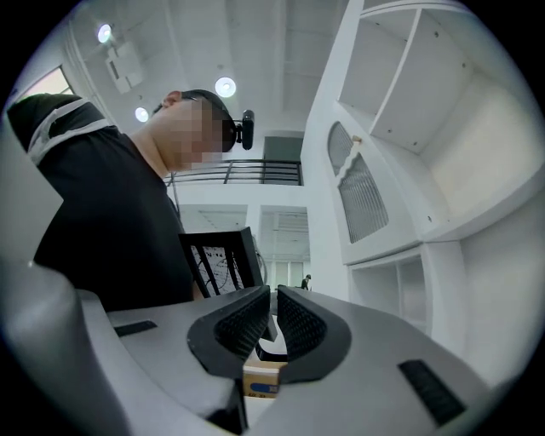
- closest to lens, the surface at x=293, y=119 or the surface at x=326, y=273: The surface at x=326, y=273
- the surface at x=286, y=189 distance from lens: 2.29 metres
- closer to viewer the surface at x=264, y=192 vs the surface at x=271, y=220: The surface at x=264, y=192
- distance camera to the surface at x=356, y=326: 0.05 metres
